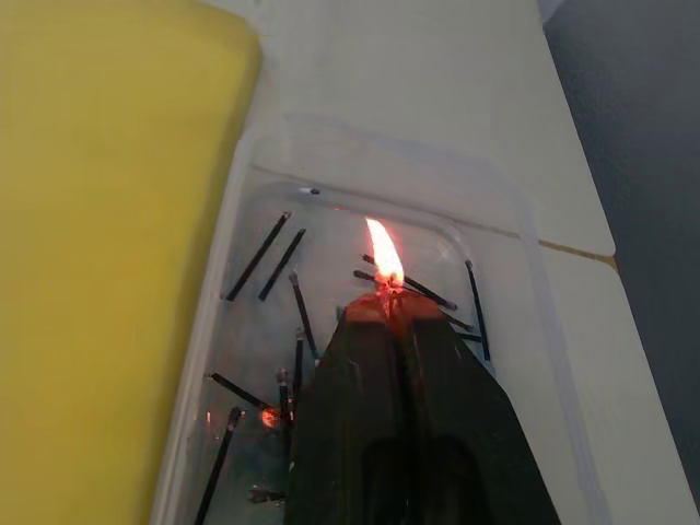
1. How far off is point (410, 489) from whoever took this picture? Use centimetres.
around 6 centimeters
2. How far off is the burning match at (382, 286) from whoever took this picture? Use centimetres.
around 11 centimeters
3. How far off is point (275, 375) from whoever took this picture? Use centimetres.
around 18 centimeters
